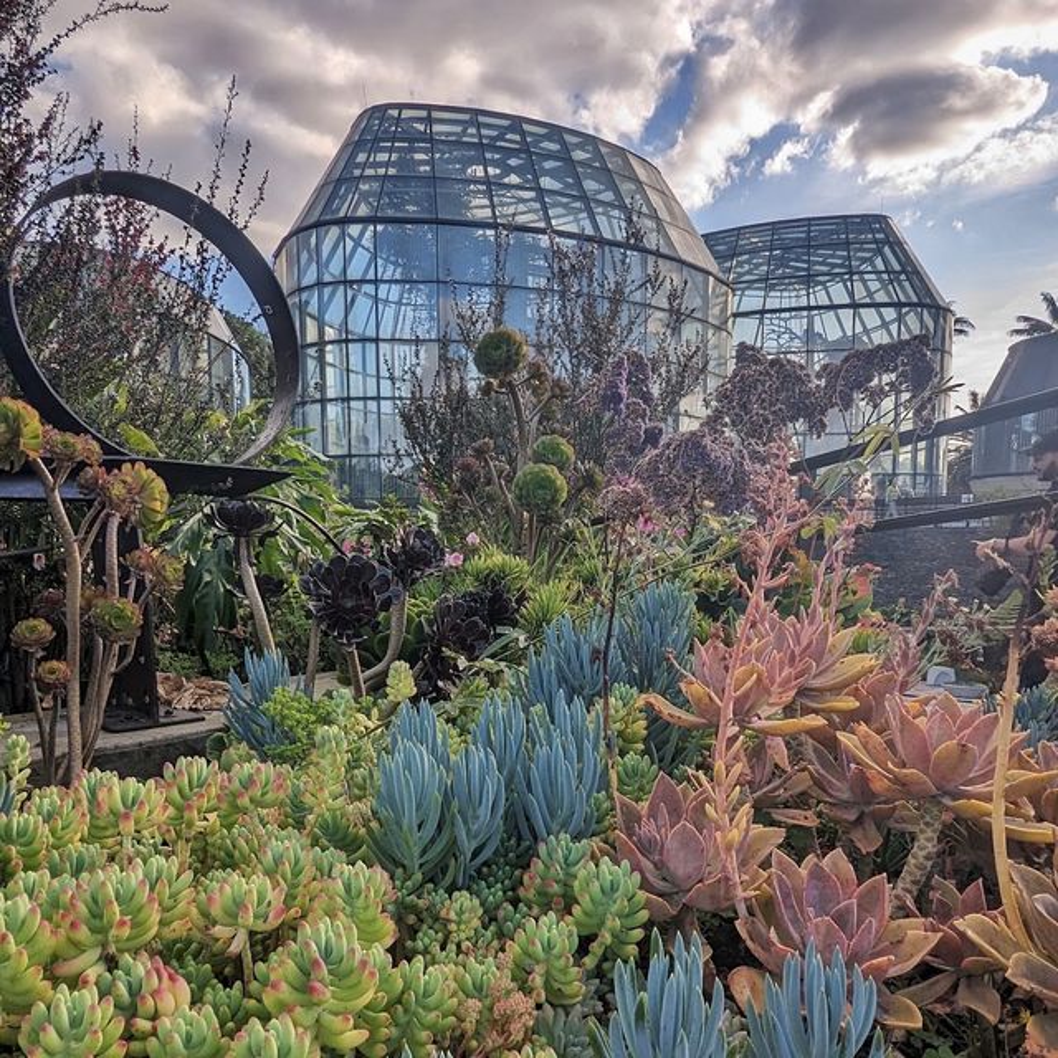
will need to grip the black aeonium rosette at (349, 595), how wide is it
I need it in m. 0.18 m
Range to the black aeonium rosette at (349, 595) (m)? 2.09 m
